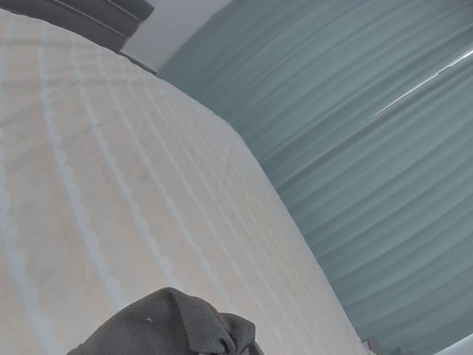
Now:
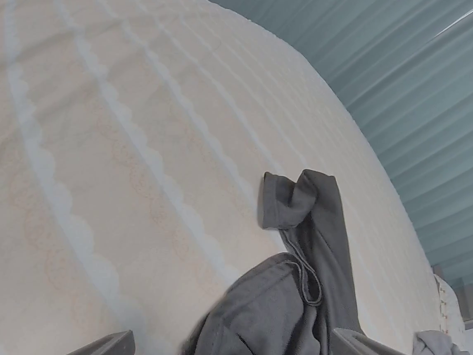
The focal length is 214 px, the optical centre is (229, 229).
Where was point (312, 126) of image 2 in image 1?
[210, 215]
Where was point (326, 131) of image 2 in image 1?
[232, 218]
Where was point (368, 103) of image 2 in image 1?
[301, 183]
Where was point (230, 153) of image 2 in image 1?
[39, 269]
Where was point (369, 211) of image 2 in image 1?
[275, 311]
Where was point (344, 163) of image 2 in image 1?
[248, 257]
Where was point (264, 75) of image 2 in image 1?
[161, 155]
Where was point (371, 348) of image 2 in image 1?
on the gripper
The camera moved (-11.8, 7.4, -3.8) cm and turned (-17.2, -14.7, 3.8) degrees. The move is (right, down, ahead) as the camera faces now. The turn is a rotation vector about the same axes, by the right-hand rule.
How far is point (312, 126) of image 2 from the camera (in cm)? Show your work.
In image 1: (210, 215)
Lens distortion: too large to triangulate
Depth by eye ≈ 41.9 cm
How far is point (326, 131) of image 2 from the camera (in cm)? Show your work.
In image 1: (232, 218)
Lens distortion: too large to triangulate
Depth by eye ≈ 47.6 cm
